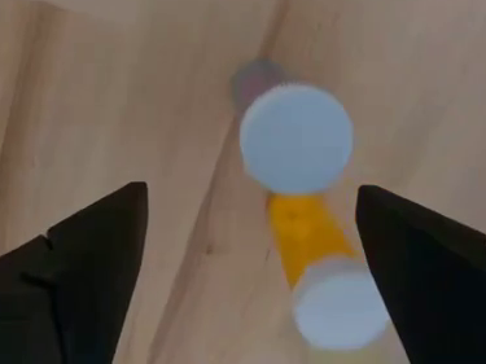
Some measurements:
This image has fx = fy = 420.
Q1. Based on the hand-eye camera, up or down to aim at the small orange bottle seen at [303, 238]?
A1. Down

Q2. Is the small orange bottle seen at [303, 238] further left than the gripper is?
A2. No

